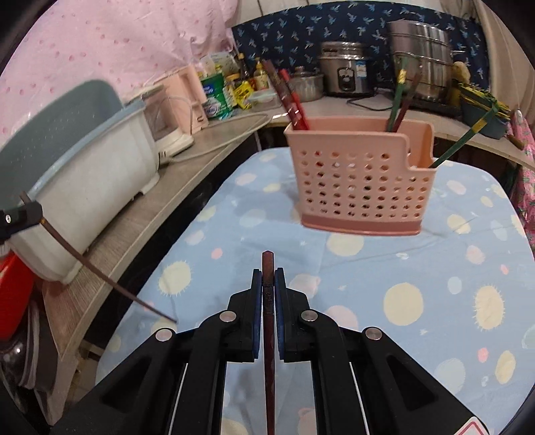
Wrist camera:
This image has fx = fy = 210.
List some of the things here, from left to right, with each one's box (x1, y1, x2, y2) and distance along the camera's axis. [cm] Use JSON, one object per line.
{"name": "yellow seasoning packet", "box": [234, 81, 254, 110], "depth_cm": 84.5}
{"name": "sauce bottle", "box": [237, 53, 256, 90], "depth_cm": 82.6}
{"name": "sauce bottle", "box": [253, 58, 271, 91], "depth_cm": 85.5}
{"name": "pink plastic basket", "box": [285, 116, 436, 236], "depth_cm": 22.1}
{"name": "silver cooking pot", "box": [290, 66, 324, 102], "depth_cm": 68.9}
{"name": "silver rice cooker", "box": [319, 41, 373, 97], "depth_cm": 59.9}
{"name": "green chopstick", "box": [386, 57, 407, 132], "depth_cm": 16.0}

